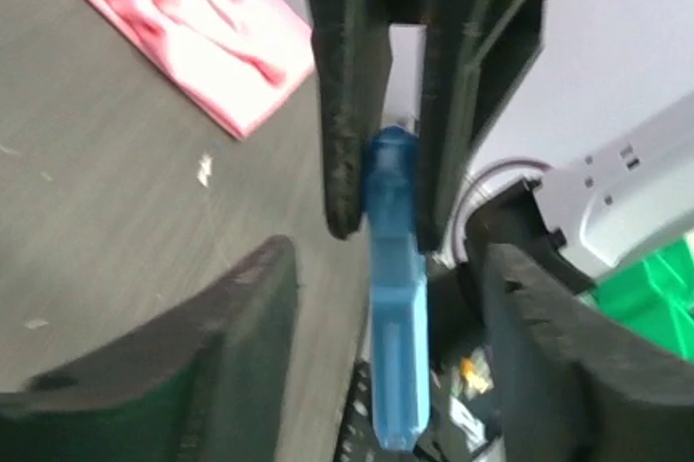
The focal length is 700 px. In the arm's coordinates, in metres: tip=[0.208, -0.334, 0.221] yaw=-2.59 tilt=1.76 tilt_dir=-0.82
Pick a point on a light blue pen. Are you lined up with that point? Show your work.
Light blue pen: pixel (397, 326)
Spot straight below the gripper: (389, 252)
Gap right in the image ≈ 0.014 m
Gap up in the image ≈ -0.004 m
Image right, in the arm's axes = (cos(yaw), sin(yaw)) = (cos(-2.59), sin(-2.59)) = (-0.852, -0.524)
Image up, in the arm's axes = (-sin(yaw), cos(yaw)) = (0.524, -0.852)
Move = gap right × image right + gap up × image up = 0.014 × (-0.852, -0.524) + (-0.004) × (0.524, -0.852) = (-0.014, -0.004) m
Target = tip + move = (0.208, -0.334) + (-0.014, -0.004) = (0.194, -0.338) m
Length of the move = √((-0.014)² + (-0.004)²) = 0.015 m
Lined up (within 0.02 m)? 0.015 < 0.02, so yes
